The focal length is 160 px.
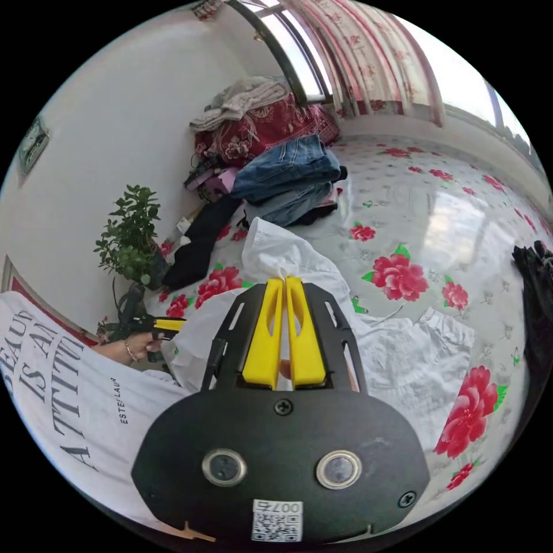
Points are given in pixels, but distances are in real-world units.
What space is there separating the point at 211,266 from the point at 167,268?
14.59 inches

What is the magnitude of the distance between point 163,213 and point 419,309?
1.816 meters

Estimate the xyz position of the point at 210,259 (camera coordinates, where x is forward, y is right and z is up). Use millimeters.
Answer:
(866, -358, 126)

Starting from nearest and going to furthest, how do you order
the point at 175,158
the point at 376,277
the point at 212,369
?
the point at 212,369 < the point at 376,277 < the point at 175,158

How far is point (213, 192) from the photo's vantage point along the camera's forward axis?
3.836 ft

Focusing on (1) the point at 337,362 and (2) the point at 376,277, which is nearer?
(1) the point at 337,362

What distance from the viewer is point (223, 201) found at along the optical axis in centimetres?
107.5

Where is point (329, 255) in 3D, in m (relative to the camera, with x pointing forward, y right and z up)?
(0.579, 0.205, 0.099)

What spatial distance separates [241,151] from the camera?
0.912 metres

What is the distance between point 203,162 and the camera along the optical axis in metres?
1.052

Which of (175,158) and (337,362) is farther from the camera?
(175,158)

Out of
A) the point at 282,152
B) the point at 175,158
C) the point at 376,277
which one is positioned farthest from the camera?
the point at 175,158

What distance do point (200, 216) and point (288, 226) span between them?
0.776m

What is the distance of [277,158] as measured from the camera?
0.567m

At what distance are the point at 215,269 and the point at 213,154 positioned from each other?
999 millimetres

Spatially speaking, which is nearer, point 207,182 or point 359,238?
point 359,238

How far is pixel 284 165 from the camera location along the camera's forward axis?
0.506m

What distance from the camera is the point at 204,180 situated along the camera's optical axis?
1.101 metres

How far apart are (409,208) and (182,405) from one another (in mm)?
909

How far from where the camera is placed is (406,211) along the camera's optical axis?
0.544 m

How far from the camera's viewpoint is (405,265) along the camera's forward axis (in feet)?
1.424

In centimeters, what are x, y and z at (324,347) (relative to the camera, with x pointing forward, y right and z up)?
(6.8, 2.3, -3.0)

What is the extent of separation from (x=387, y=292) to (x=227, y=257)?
2.377 feet
